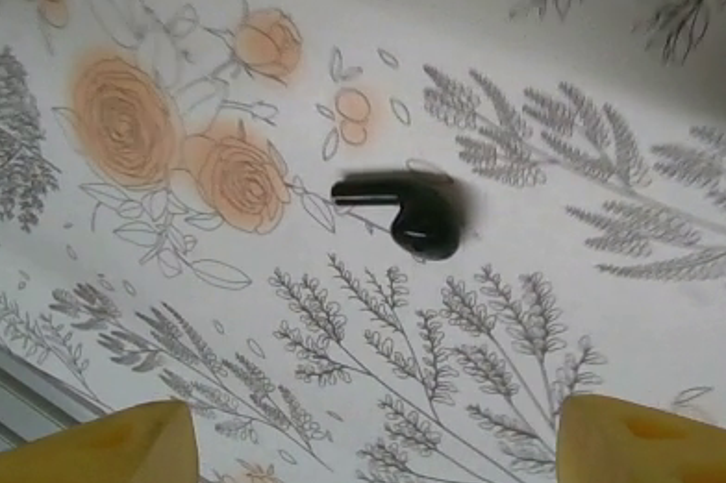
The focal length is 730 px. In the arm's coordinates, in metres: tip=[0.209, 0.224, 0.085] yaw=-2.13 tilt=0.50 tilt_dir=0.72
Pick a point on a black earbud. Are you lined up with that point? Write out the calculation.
Black earbud: pixel (426, 228)
Going straight down, the gripper lands at: (531, 227)
Offset right in the image: about -0.021 m
Offset up in the image: about -0.001 m
Image right, in the arm's axes = (cos(yaw), sin(yaw)) = (cos(-2.13), sin(-2.13)) = (-0.531, -0.848)
Image up, in the arm's axes = (-sin(yaw), cos(yaw)) = (0.848, -0.531)
Move = offset right * image right + offset up * image up = -0.021 * (-0.531, -0.848) + (-0.001) * (0.848, -0.531) = (0.010, 0.018) m
Goal = tip + move = (0.209, 0.224) + (0.010, 0.018) = (0.219, 0.242) m
Distance to move = sqrt(0.010^2 + 0.018^2) = 0.021 m
Lined up (within 0.02 m)? 0.021 >= 0.02, so no
